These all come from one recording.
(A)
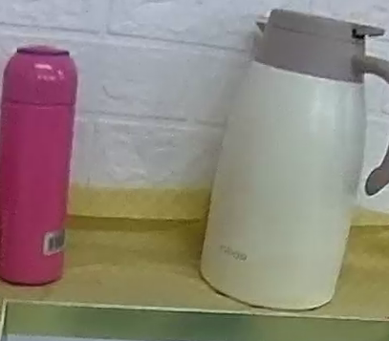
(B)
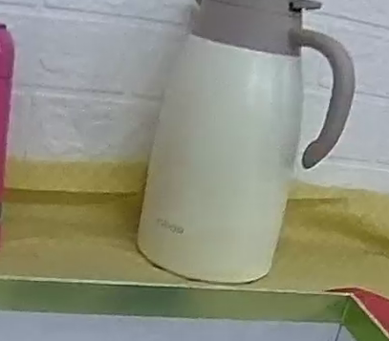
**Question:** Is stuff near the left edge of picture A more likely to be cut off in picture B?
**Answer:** Yes

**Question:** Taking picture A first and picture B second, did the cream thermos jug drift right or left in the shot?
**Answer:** Left

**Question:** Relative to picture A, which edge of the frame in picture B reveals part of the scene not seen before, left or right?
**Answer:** Right

